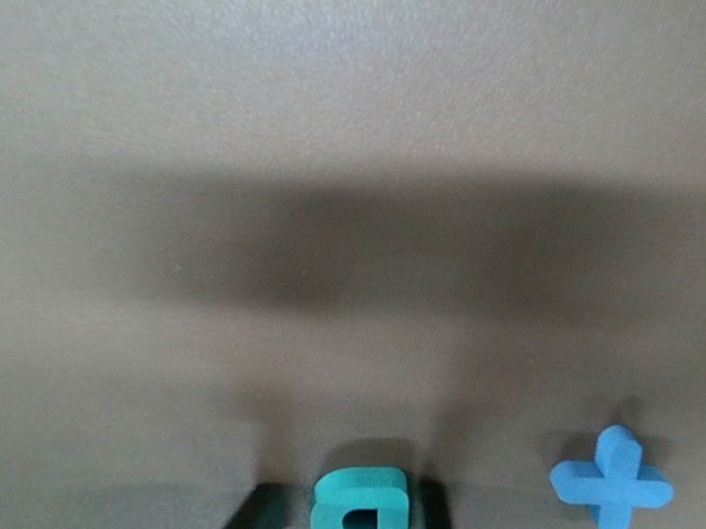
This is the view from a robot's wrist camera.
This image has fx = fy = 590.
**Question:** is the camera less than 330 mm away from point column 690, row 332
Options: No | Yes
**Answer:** Yes

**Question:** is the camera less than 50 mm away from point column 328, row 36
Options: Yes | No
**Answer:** No

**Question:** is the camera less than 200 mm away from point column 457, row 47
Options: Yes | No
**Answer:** Yes

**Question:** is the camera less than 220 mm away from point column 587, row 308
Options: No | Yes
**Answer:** Yes

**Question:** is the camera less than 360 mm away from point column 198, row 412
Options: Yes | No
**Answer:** Yes

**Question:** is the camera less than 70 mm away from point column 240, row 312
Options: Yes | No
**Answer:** No

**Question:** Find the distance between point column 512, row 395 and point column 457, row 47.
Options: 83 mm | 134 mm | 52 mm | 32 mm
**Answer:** 83 mm

